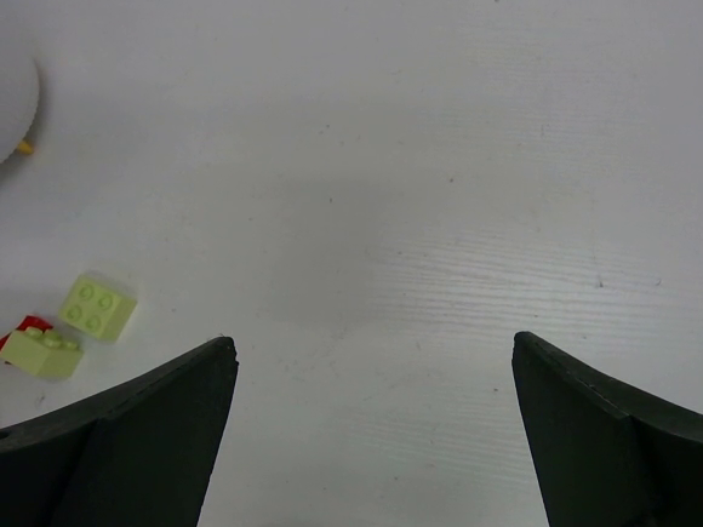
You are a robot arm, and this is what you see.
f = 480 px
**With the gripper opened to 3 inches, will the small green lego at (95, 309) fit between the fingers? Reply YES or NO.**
YES

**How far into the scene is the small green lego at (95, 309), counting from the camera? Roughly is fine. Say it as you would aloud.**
Thirteen inches

